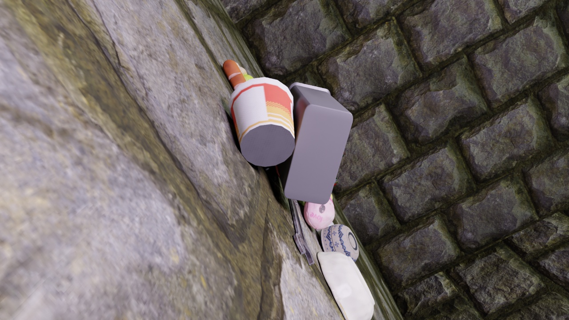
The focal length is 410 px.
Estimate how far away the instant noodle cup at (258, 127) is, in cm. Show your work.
Endpoints: (263, 77), (263, 167)
True size ≈ 16.2 cm
Size in pixels = 167 - 77 = 90 px
Depth = focal length × true size / size in pixels = 410 × 16.2 / 90 = 73.8 cm
